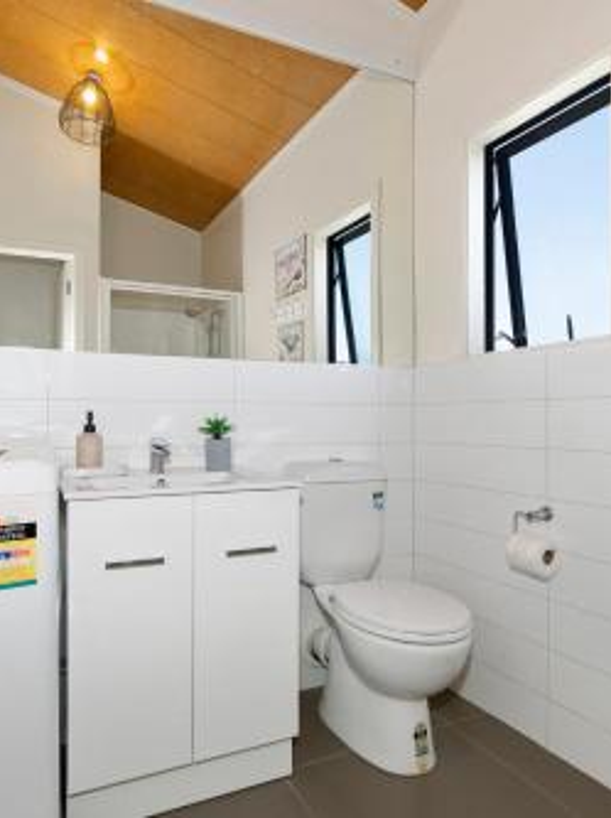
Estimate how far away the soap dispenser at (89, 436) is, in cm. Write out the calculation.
Edge pixels: (89, 409), (89, 469)
Actual size ≈ 18.1 cm
Size in the image = 469 − 409 = 60 px
Focal length ≈ 570 px
Distance from the camera = focal length × actual size / size in the image = 570 × 18.1 / 60 = 171.9 cm
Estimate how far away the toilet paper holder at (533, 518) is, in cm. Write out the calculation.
Edge pixels: (511, 522), (555, 513)
Actual size ≈ 13.8 cm
Size in the image = √((555 − 511)² + (522 − 513)²) = 45 px
Distance from the camera = focal length × actual size / size in the image = 570 × 13.8 / 45 = 174.8 cm
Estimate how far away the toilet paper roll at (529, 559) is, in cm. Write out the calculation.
Edge pixels: (505, 556), (559, 556)
Actual size ≈ 15.9 cm
Size in the image = 559 − 505 = 54 px
Distance from the camera = focal length × actual size / size in the image = 570 × 15.9 / 54 = 167.8 cm
